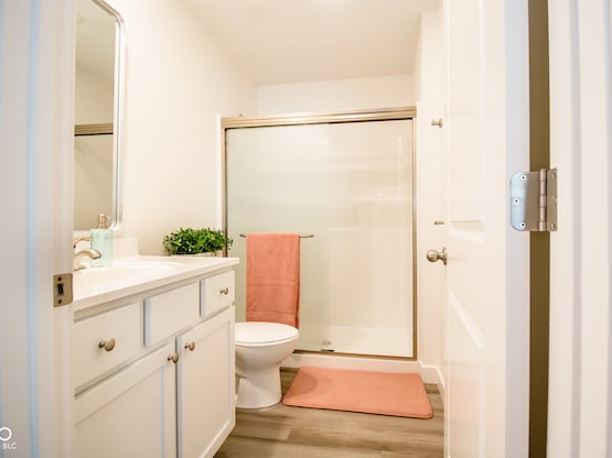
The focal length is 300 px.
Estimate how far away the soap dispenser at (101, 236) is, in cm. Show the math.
Endpoints: (101, 213), (102, 266)
Real span ≈ 20.8 cm
Span in the image = sqrt((102 - 101)^2 + (266 - 213)^2) = 53 px
Depth = focal length * real span / span in the image = 300 * 20.8 / 53 = 117.7 cm
